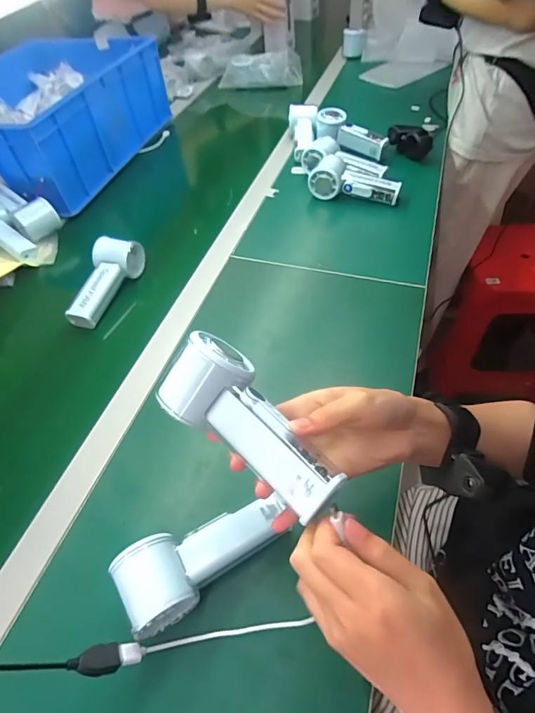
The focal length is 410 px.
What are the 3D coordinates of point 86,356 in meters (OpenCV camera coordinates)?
(-0.374, -0.001, 0.854)

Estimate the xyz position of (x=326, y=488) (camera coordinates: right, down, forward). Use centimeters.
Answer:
(3.6, 8.1, 25.3)

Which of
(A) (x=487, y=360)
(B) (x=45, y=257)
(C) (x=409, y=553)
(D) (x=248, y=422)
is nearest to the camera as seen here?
(D) (x=248, y=422)

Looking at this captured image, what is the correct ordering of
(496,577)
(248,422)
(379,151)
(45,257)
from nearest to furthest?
(248,422), (496,577), (45,257), (379,151)

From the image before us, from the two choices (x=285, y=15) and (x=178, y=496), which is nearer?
(x=178, y=496)

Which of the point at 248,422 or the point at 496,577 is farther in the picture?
the point at 496,577

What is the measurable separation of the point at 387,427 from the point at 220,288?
0.360 metres

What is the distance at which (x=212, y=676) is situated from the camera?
0.327m

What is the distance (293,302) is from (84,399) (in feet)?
1.733

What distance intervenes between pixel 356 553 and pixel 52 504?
1.141 feet

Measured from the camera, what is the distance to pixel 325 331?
0.557m

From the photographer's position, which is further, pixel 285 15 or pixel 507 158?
pixel 285 15

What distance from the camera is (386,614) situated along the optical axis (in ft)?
0.709

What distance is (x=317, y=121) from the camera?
844 mm

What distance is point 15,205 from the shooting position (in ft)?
2.365

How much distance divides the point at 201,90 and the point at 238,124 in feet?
0.473

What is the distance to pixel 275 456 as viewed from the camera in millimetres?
271

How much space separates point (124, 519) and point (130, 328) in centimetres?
64.5

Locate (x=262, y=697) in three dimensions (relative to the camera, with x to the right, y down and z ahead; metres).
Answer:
(-0.004, 0.264, 0.320)

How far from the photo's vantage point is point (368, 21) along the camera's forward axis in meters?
1.413

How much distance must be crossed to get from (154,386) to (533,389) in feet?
3.644

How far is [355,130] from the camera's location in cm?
81.4

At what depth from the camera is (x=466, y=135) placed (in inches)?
32.17
